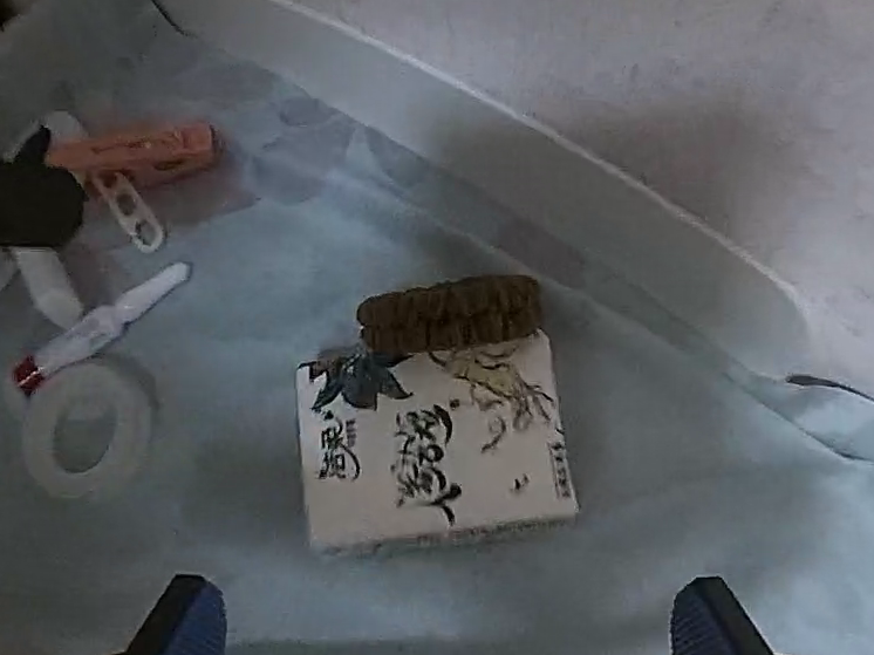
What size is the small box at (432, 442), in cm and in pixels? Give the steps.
Actual size: about 6.0 cm
Opposite edges: (301, 456), (562, 429)
Apparent size = sqrt((562 - 301)^2 + (456 - 429)^2) = 262 px
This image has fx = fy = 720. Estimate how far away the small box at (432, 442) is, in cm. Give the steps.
Depth = focal length * actual size / apparent size = 720 * 6.0 / 262 = 16.5 cm
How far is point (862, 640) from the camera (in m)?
0.15
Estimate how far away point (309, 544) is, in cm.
17.2
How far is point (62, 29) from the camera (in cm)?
20.1
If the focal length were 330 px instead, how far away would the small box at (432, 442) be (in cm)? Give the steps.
Depth = focal length * actual size / apparent size = 330 * 6.0 / 262 = 7.6 cm
